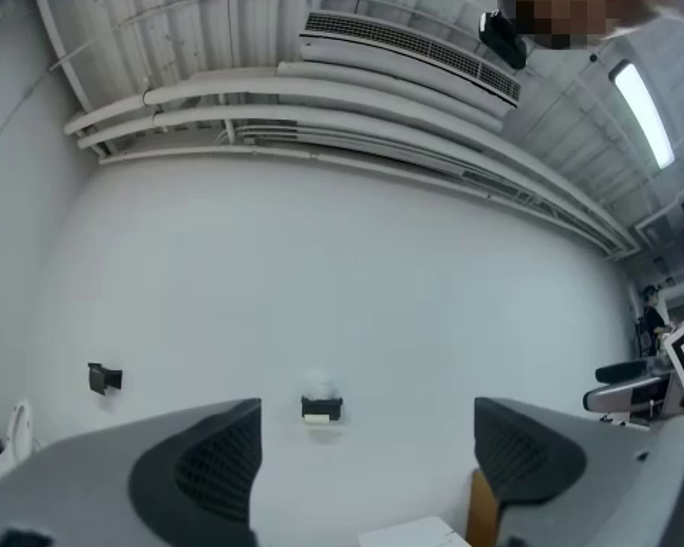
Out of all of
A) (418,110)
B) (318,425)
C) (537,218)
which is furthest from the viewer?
(537,218)

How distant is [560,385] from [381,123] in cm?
213.0

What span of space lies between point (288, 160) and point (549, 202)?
2191 mm

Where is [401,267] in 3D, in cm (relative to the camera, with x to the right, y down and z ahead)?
(31.7, -3.8, 112.9)

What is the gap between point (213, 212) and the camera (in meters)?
1.136

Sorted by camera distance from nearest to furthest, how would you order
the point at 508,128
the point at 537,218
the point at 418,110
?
the point at 418,110 → the point at 508,128 → the point at 537,218

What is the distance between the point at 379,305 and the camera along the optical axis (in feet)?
3.372

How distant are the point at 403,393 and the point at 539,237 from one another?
180.8 cm

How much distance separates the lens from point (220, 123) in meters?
1.434

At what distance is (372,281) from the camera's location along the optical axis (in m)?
1.075

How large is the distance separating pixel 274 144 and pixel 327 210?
0.667 m

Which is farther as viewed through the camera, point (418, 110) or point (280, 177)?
point (280, 177)

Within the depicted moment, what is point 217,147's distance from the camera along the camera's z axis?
123.5 centimetres

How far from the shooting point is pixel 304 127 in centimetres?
123.5

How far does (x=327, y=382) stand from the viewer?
817 mm

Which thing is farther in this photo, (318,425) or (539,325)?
(539,325)

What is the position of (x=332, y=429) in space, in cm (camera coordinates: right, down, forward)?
(-5.7, 66.7, 78.7)

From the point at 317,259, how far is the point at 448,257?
77.0 centimetres

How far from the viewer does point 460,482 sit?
69.2 centimetres

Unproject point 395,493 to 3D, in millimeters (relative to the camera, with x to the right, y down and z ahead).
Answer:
(214, 1014, 673)

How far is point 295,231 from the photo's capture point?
1.140 meters

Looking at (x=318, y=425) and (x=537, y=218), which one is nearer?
(x=318, y=425)

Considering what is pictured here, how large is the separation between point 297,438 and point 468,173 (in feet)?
6.589
